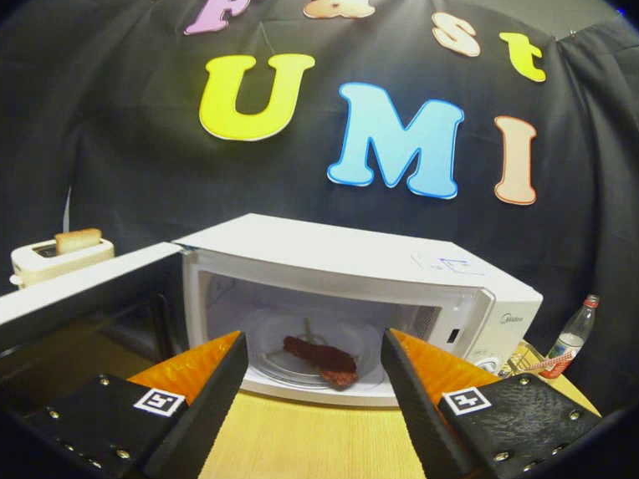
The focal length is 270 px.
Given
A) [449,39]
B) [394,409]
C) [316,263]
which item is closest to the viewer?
[316,263]

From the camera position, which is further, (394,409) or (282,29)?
(282,29)

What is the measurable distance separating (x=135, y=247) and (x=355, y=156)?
0.675 m

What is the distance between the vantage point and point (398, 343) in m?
0.130

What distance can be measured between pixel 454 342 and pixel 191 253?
0.282 meters

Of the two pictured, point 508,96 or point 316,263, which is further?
point 508,96

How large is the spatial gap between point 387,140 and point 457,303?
52.3cm

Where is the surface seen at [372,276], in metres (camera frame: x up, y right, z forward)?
(-0.037, 0.046, 0.231)

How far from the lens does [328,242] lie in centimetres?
35.1

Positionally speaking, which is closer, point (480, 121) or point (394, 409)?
point (394, 409)

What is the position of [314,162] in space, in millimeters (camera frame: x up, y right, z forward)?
(213, -11, 639)

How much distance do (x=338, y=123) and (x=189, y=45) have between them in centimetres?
59.1

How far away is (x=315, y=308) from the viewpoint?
0.504 metres

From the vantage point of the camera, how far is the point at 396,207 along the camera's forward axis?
0.647m

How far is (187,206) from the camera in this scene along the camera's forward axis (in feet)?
2.167

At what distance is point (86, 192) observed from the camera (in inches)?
24.61

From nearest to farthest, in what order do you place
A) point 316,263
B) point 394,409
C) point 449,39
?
point 316,263 < point 394,409 < point 449,39

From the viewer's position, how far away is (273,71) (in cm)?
60.0

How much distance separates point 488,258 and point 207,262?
68.8 cm

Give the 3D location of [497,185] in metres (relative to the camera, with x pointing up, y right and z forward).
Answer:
(0.159, 0.479, 0.613)

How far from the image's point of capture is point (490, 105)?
579 millimetres

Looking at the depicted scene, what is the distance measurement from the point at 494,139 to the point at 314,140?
49.9cm

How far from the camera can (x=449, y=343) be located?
0.776 ft
